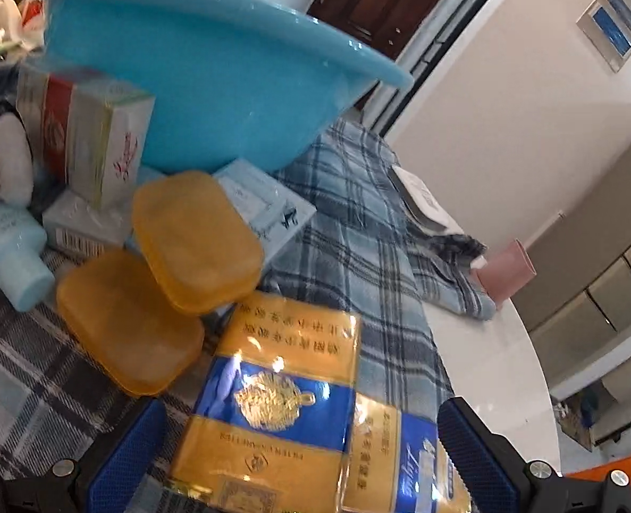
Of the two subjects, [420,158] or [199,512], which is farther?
[420,158]

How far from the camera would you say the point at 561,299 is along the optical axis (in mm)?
1201

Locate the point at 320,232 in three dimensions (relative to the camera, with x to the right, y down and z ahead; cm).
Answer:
(0.4, -1.6, 21.9)

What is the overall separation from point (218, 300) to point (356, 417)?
0.231ft

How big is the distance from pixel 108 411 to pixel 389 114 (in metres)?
2.871

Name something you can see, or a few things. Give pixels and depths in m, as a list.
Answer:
- basin (217, 68): 0.125 m

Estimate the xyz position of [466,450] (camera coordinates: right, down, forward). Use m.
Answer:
(0.049, 0.059, 0.082)

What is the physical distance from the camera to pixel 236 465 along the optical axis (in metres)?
0.080

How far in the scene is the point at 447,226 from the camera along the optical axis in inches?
13.99

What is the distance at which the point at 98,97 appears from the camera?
0.094 meters

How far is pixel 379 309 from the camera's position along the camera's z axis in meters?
0.206

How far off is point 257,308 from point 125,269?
57mm

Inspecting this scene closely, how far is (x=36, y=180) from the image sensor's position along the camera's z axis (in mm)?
123

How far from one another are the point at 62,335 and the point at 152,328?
43 millimetres

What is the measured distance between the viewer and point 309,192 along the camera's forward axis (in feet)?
0.811

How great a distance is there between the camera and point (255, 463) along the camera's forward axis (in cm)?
8.2

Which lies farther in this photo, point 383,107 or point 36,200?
point 383,107

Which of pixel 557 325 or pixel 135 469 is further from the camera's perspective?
pixel 557 325
